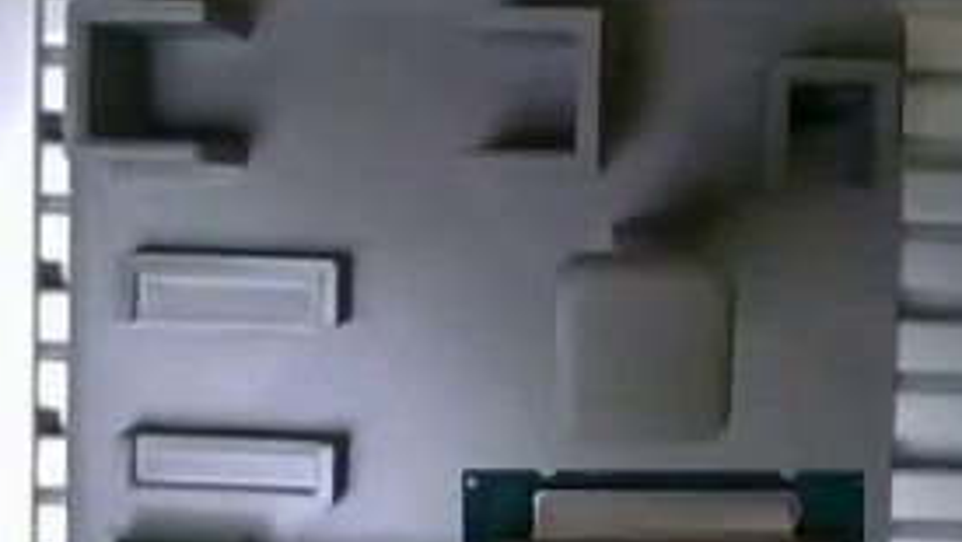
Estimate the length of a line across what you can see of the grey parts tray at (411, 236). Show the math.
Real size ≈ 21.3 cm
Edge pixels: (71, 370), (893, 370)
Apparent size = 893 − 71 = 822 px
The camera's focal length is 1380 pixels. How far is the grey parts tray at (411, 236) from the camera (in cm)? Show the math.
Distance from the camera = focal length × real size ÷ apparent size = 1380 × 21.3 ÷ 822 = 35.8 cm
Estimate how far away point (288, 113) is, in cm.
35.4
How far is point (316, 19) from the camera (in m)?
0.35
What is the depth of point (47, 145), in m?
0.37
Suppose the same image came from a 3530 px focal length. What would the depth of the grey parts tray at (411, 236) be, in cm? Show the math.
Distance from the camera = focal length × real size ÷ apparent size = 3530 × 21.3 ÷ 822 = 91.5 cm
